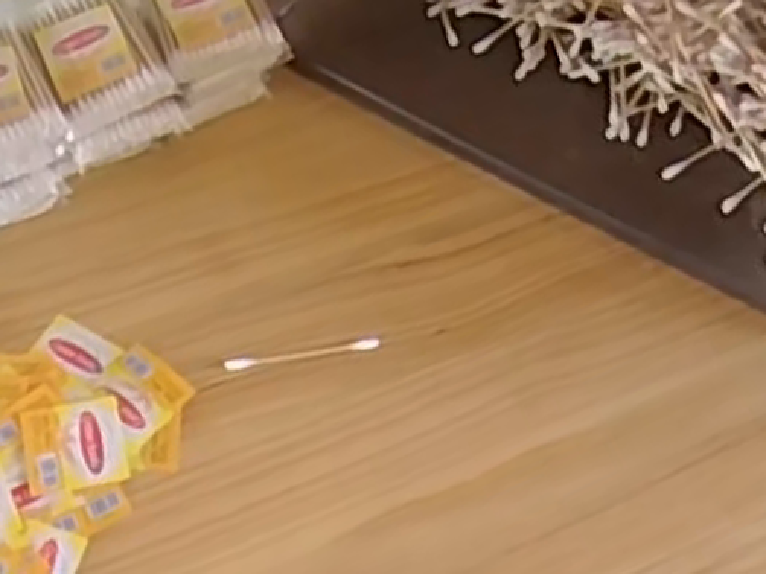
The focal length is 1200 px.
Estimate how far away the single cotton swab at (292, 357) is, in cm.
56.0
